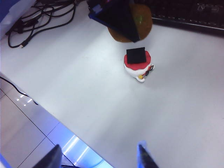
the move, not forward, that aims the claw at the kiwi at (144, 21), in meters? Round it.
Right by 0.05 m, up by 0.04 m
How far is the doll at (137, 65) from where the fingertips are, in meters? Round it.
0.22 m
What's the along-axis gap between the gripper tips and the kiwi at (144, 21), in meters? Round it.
0.19 m
